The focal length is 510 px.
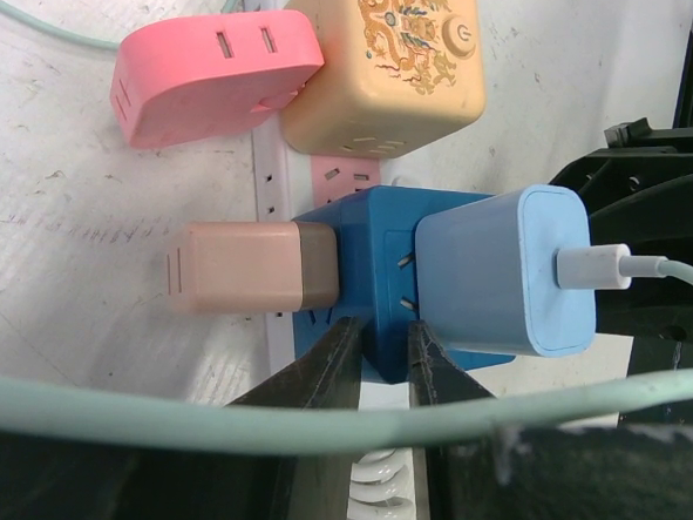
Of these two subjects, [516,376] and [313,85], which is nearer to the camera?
[313,85]

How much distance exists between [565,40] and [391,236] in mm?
304

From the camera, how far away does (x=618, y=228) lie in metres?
0.175

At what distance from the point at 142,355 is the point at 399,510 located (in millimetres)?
122

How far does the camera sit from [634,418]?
363mm

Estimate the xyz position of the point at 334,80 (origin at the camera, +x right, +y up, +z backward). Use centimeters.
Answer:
(-0.3, 5.5, -15.7)

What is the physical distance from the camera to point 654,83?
430 mm

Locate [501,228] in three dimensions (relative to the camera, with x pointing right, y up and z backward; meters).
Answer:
(0.038, 0.008, -0.121)

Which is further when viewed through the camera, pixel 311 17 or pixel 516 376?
pixel 516 376

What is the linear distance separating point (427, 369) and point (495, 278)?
3.6 cm

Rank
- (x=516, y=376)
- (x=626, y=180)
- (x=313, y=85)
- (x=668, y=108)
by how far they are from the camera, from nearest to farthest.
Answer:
(x=313, y=85) < (x=626, y=180) < (x=516, y=376) < (x=668, y=108)

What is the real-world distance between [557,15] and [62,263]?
0.355 m

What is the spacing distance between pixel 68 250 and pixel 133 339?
38mm

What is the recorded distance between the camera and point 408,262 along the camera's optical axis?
149 mm

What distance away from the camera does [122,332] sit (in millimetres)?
193

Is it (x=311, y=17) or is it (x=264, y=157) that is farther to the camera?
(x=264, y=157)

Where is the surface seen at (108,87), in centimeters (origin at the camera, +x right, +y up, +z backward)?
(-8.8, 6.4, -19.9)

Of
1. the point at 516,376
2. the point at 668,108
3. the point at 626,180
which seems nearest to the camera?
the point at 626,180

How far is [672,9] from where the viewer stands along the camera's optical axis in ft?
1.527

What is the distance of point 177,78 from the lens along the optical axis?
0.440ft

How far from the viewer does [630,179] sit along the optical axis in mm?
189

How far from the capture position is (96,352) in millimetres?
188

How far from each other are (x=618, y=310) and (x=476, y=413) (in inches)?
5.52
